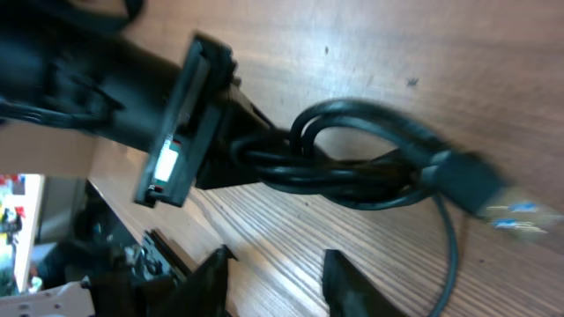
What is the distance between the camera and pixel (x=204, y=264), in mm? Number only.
78
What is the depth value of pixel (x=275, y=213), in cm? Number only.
36.6
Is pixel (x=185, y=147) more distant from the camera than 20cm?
No.
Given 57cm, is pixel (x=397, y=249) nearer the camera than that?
Yes.
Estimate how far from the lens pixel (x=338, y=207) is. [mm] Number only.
310
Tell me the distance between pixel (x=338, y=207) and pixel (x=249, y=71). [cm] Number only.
22.9
